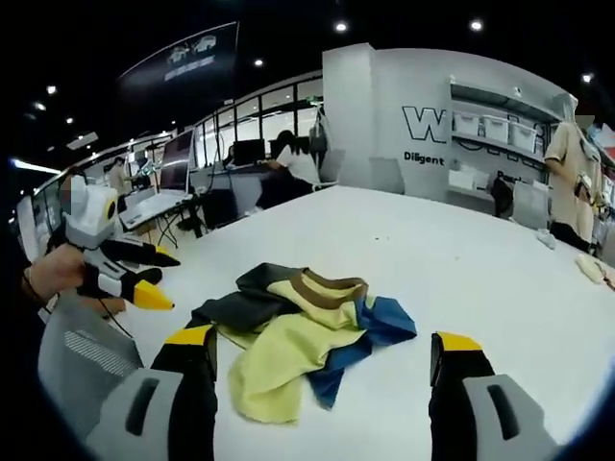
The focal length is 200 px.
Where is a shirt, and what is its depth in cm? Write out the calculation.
Position in the image: (300, 163)
Endpoints: (295, 177), (305, 153)
Size in the image = sqrt((305 - 295)^2 + (177 - 153)^2) = 26 px
True size: about 27.1 cm
Depth = focal length * true size / size in the image = 200 * 27.1 / 26 = 208.5 cm
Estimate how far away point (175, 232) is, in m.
2.597
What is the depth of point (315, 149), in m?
2.410
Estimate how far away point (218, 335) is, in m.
0.261
